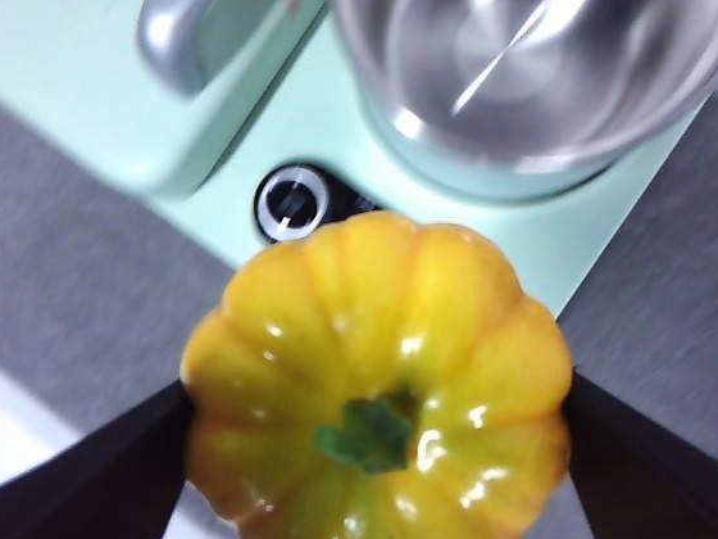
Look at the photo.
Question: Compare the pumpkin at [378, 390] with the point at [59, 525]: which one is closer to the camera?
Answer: the point at [59, 525]

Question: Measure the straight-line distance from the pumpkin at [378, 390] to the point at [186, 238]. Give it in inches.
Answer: roughly 11.1 inches

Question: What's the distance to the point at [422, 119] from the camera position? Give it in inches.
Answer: roughly 7.9 inches

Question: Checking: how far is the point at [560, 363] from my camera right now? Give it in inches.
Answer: roughly 4.2 inches

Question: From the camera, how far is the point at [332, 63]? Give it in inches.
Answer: roughly 11.7 inches

